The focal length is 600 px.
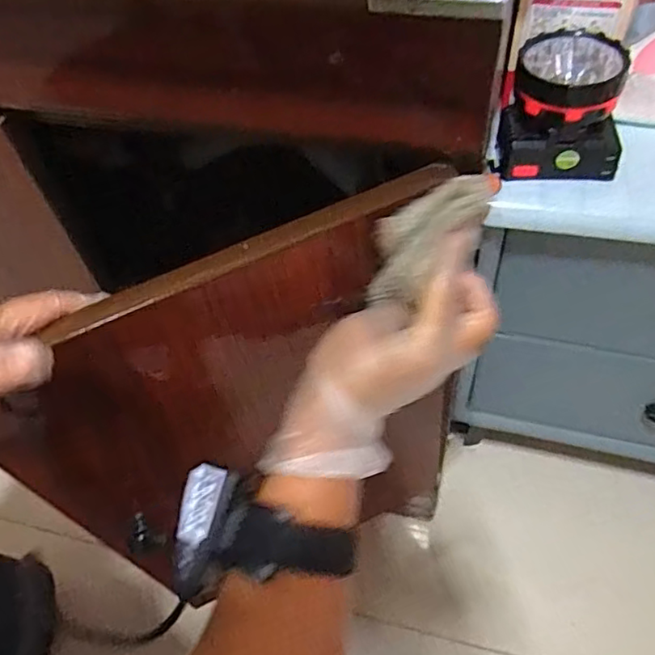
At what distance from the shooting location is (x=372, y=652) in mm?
706

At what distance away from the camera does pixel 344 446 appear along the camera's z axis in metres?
0.31

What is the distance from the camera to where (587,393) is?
62.7 centimetres

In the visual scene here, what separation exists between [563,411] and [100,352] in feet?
1.71

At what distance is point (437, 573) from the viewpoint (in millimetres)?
761

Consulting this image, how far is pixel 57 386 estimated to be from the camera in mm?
315

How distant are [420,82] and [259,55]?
82 mm

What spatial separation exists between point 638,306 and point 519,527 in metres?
0.39

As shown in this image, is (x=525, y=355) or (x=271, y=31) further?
(x=525, y=355)

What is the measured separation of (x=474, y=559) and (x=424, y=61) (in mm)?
663

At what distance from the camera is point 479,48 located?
270 mm

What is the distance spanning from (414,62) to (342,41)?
0.116 feet

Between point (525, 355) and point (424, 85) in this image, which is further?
point (525, 355)

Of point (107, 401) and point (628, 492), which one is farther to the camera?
point (628, 492)

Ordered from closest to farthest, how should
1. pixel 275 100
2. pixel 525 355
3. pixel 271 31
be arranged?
1. pixel 271 31
2. pixel 275 100
3. pixel 525 355

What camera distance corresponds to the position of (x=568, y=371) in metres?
0.61

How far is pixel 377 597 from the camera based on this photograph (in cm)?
74.5

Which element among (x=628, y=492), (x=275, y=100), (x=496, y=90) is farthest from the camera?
(x=628, y=492)

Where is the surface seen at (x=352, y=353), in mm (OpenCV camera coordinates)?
(14, 14, 321)

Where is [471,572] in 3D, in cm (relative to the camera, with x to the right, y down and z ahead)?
(18.3, 31.2, 76.0)

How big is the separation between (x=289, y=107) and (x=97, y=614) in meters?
0.73

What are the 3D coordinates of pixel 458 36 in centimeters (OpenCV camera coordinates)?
(5.9, -13.1, 26.8)

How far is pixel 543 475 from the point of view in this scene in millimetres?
809
